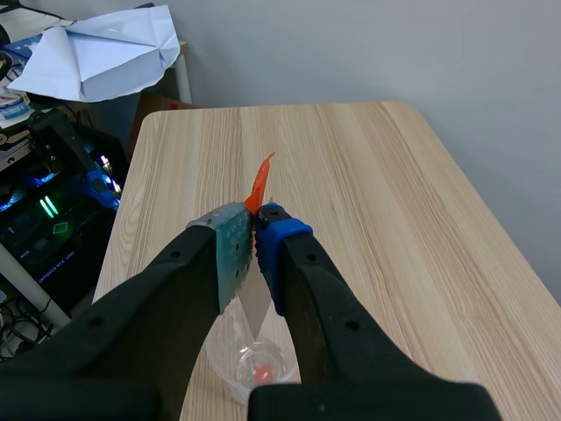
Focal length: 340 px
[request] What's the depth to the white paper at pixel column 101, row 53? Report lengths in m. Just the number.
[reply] 0.775
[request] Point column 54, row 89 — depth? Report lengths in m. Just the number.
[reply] 0.692
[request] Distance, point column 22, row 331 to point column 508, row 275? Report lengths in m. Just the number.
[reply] 1.277
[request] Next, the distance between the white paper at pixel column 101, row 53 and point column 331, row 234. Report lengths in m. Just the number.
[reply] 0.682
